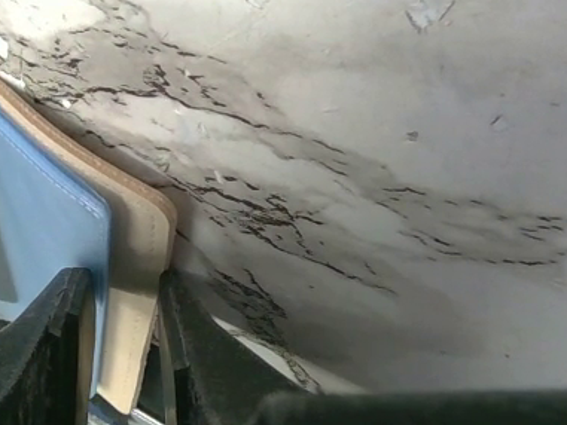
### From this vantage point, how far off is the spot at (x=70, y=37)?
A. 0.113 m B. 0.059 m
A. 0.113 m

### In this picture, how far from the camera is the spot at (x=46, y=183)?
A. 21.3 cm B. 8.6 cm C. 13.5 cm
C. 13.5 cm

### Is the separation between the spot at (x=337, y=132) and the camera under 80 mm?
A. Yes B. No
B. No

